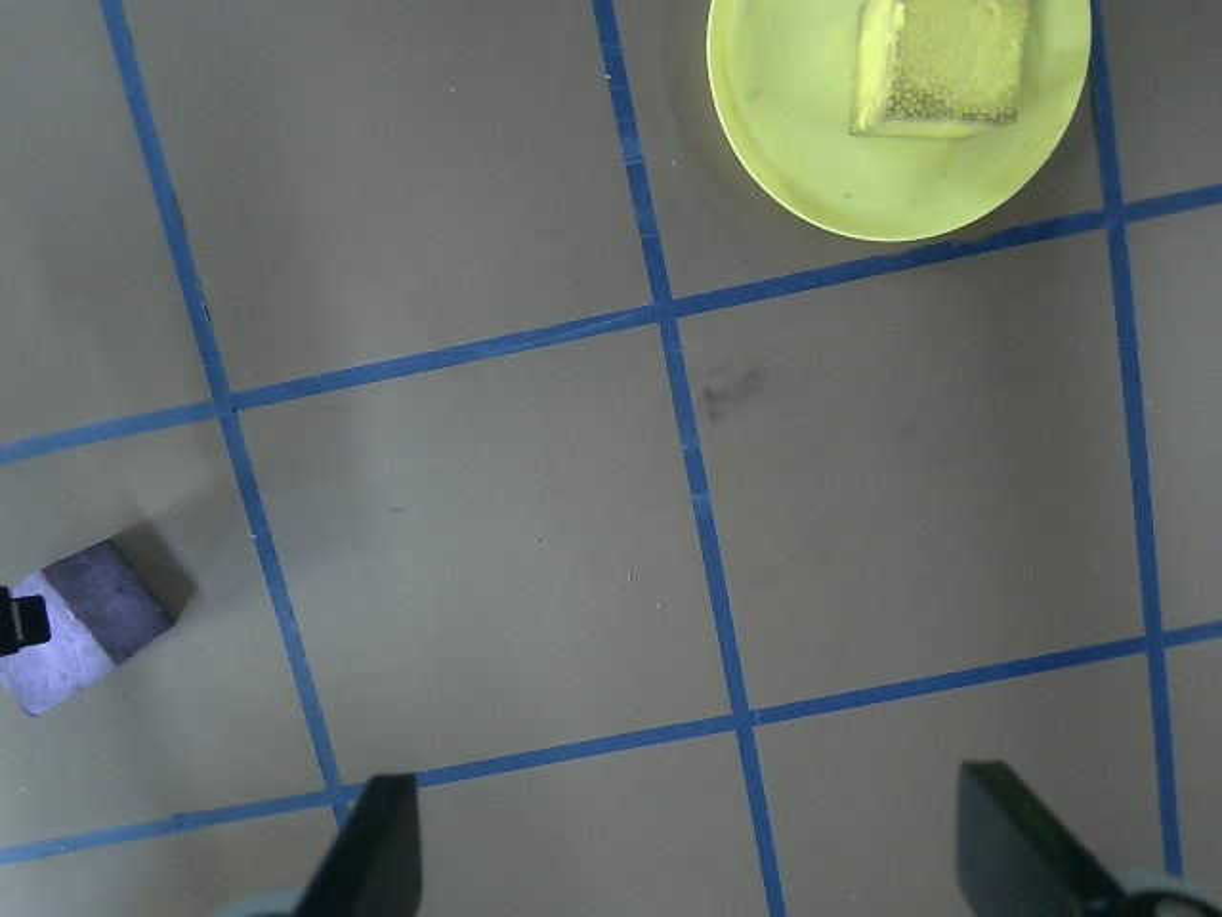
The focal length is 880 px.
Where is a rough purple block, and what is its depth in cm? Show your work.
Location: (104, 616)
Edge pixels: (31, 577), (103, 675)
Apparent span = sqrt((103 - 31)^2 + (675 - 577)^2) = 122 px
Actual span ≈ 6.1 cm
Distance = focal length * actual span / apparent span = 880 * 6.1 / 122 = 44.0 cm
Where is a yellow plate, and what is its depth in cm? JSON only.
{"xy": [783, 56], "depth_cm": 44.2}
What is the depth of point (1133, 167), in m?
0.454
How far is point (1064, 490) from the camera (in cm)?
48.9
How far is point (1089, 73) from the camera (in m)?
0.446
